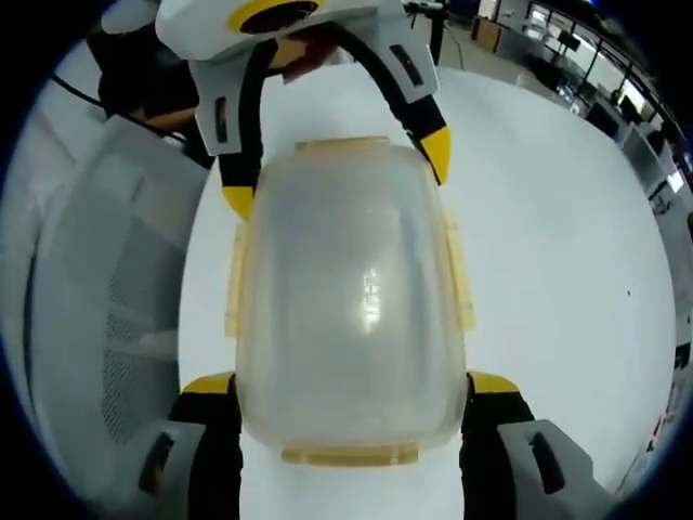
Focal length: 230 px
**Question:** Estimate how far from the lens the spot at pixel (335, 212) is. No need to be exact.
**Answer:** about 12 cm

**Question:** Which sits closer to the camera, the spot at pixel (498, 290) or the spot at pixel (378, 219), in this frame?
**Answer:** the spot at pixel (378, 219)

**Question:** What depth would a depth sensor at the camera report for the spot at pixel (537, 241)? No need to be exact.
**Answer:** about 18 cm

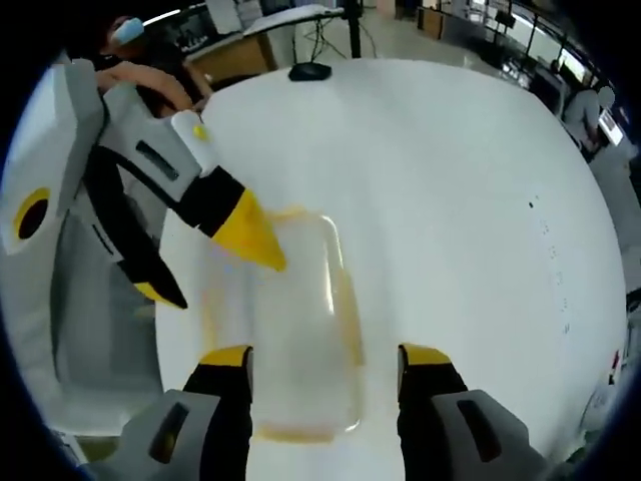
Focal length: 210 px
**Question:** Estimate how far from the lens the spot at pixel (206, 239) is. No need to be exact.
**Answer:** about 25 cm

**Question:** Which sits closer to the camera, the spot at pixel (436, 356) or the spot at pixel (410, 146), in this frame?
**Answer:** the spot at pixel (436, 356)

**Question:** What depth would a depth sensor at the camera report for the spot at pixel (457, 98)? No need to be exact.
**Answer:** about 30 cm

